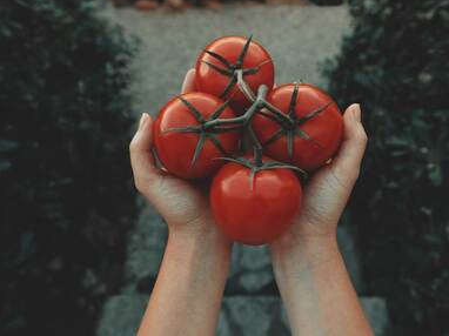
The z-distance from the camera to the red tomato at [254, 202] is 37.4 cm.
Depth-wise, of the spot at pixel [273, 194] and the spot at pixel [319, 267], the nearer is the spot at pixel [273, 194].
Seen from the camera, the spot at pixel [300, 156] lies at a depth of 41.2 cm.
